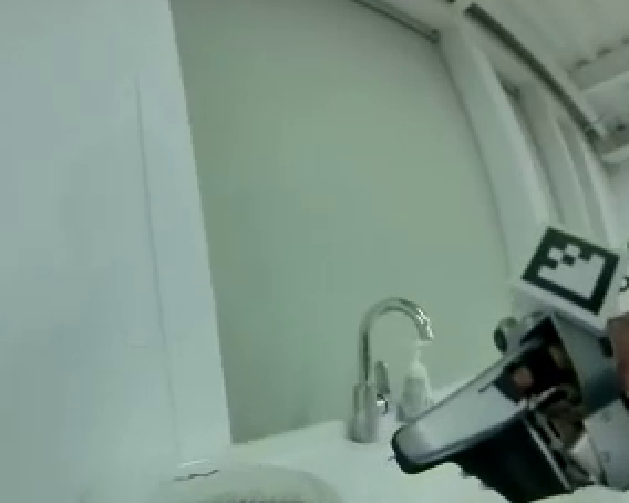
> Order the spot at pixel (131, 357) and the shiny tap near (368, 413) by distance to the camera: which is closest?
the spot at pixel (131, 357)
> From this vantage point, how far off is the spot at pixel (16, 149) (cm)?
around 44.7 cm
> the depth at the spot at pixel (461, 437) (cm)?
around 15.7 cm
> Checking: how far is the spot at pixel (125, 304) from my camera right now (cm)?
around 46.1 cm
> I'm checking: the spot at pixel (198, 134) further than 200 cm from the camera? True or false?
false
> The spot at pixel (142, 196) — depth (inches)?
around 21.5 in
